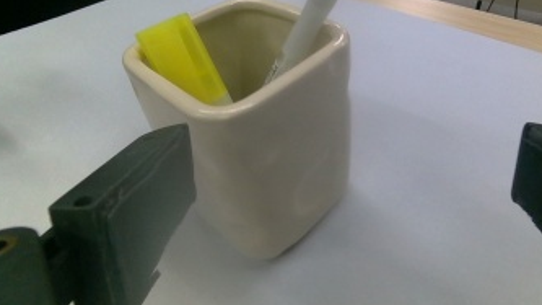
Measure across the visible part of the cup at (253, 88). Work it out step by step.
True size ~ 12.4 cm
Opposite edges: (213, 6), (317, 220)
Apparent size = sqrt((317 - 213)**2 + (220 - 6)**2) = 238 px
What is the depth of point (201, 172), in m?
0.149
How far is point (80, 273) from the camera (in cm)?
6.0
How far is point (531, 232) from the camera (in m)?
0.193
